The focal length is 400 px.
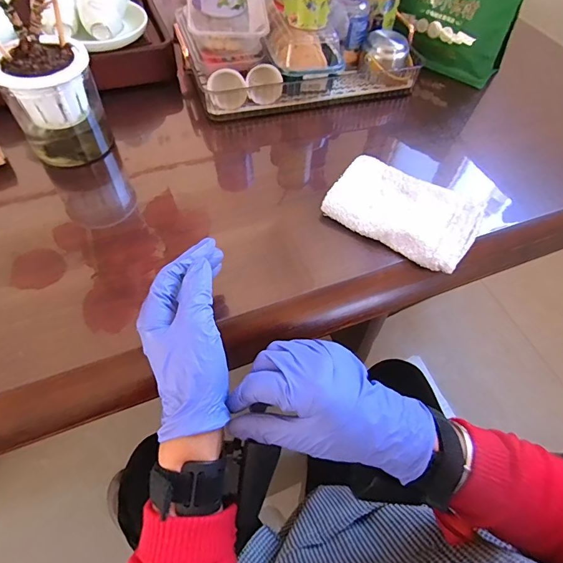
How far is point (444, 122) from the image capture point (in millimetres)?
609

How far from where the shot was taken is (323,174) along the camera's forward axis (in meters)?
1.01

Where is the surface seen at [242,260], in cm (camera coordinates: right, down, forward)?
(-11.2, -6.3, 114.3)

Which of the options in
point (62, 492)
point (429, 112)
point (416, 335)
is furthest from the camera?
point (416, 335)

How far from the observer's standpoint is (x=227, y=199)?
1.06 m

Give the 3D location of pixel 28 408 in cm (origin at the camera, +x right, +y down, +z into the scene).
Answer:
(-22.1, 10.9, 36.3)

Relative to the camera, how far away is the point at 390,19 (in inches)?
24.70

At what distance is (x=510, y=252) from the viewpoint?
497 millimetres

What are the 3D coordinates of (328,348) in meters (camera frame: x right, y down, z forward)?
(0.039, 0.055, 0.340)

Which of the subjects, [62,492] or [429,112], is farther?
[62,492]

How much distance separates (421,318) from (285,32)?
927 millimetres

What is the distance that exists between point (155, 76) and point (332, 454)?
0.62m

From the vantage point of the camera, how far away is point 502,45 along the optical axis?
631mm

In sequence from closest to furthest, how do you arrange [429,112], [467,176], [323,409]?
[323,409] → [429,112] → [467,176]

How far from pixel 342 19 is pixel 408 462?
61.8 cm

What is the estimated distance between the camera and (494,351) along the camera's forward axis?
1219 mm

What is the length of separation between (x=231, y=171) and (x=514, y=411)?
1.02m

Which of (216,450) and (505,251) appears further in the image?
(505,251)

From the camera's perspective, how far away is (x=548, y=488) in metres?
0.33

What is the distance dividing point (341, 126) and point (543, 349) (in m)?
1.04

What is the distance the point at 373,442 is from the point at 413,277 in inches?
8.78

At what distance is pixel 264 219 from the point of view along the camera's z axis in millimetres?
1072

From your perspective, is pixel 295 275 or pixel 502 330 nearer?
pixel 295 275
